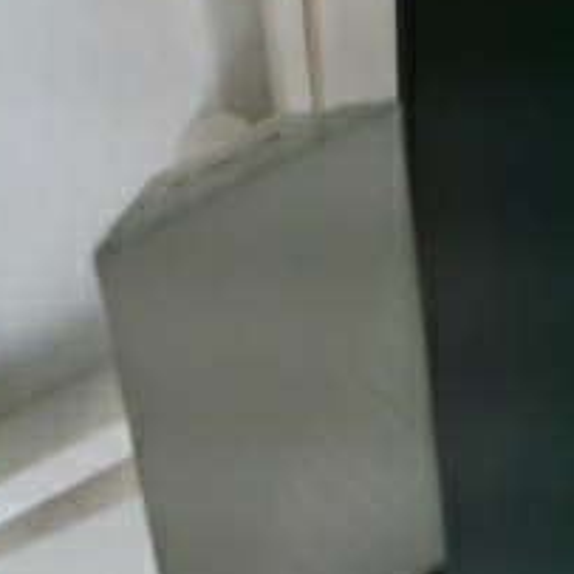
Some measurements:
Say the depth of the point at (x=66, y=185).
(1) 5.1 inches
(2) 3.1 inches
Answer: (1) 5.1 inches
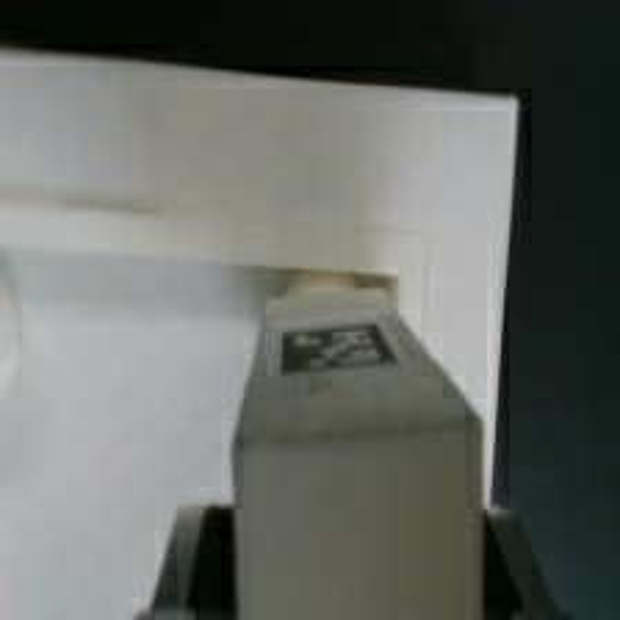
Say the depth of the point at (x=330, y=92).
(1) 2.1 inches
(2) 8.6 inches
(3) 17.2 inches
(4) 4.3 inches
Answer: (4) 4.3 inches
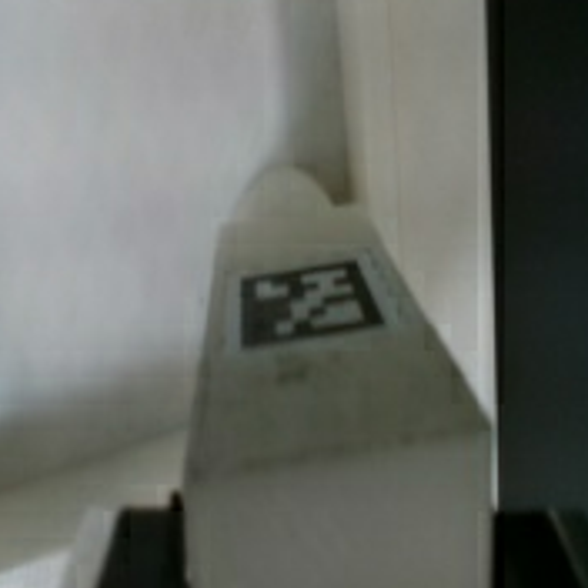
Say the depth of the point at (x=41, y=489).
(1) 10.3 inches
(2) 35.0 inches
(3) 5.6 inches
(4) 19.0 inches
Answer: (3) 5.6 inches
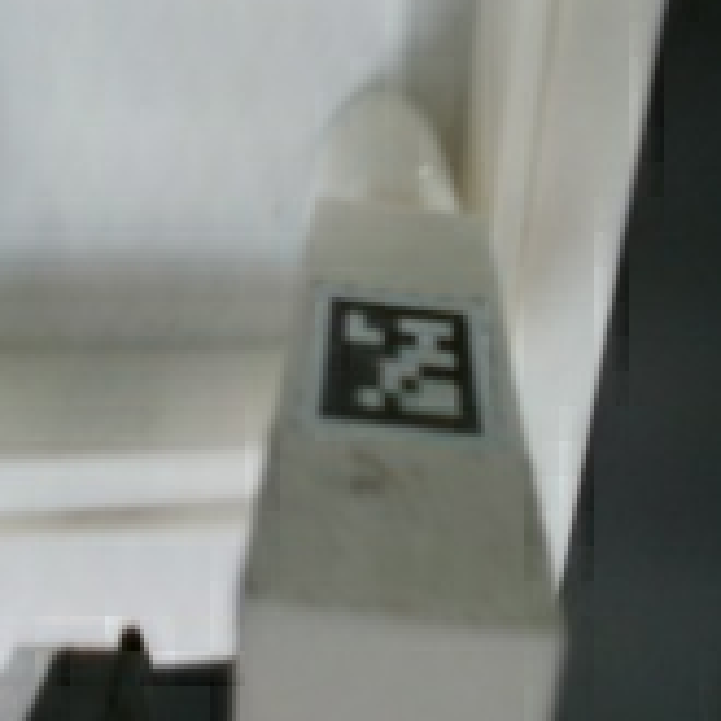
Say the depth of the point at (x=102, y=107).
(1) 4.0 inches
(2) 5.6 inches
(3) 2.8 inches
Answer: (2) 5.6 inches
